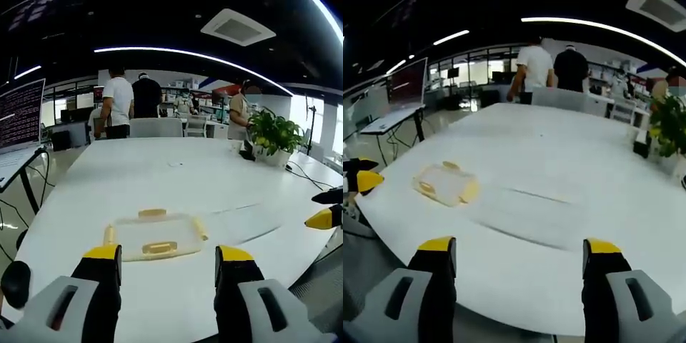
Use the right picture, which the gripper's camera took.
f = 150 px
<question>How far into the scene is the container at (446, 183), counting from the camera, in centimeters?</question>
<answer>I'd estimate 35.6 cm.</answer>
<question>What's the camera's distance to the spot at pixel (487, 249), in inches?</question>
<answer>Around 8.8 in.</answer>
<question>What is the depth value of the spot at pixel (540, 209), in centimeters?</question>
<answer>It's roughly 29.2 cm from the lens.</answer>
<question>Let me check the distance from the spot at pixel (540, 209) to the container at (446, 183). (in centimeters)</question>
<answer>~23.8 cm</answer>
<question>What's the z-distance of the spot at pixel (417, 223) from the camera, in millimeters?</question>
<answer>Roughly 255 mm.</answer>
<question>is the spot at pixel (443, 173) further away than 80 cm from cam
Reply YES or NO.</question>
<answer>NO.</answer>
